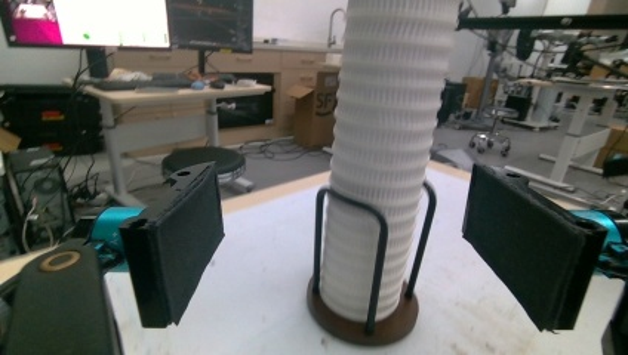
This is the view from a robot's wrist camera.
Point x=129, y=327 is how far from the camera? 0.27 meters.
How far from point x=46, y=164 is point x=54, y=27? 0.55 meters.
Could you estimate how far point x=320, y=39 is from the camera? 3.46 meters.
